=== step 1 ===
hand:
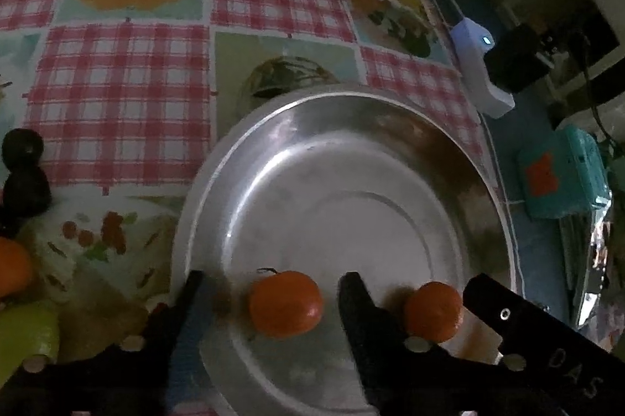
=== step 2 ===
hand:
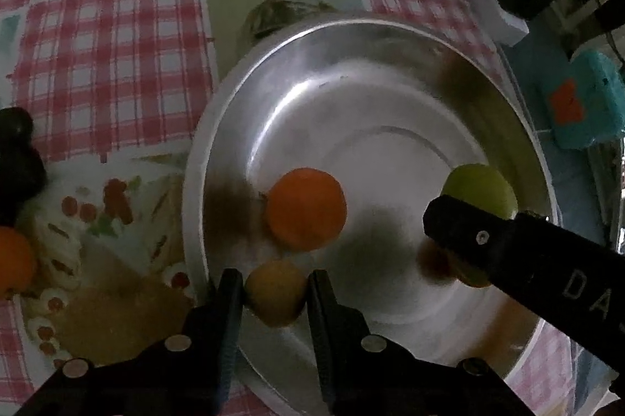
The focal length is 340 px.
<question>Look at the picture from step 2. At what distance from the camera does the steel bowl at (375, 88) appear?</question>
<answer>About 197 millimeters.</answer>
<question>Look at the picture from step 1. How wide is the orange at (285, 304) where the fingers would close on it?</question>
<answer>About 37 millimeters.</answer>
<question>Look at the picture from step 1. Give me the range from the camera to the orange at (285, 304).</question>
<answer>About 152 millimeters.</answer>
